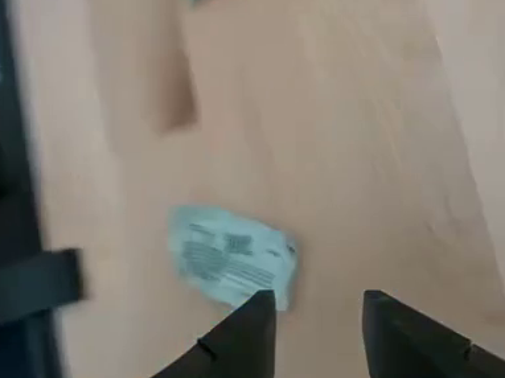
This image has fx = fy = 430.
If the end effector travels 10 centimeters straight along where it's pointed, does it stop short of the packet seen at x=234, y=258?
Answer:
No
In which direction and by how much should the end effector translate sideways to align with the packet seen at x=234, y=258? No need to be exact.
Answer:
3 centimeters left to line up with the packet seen at x=234, y=258.
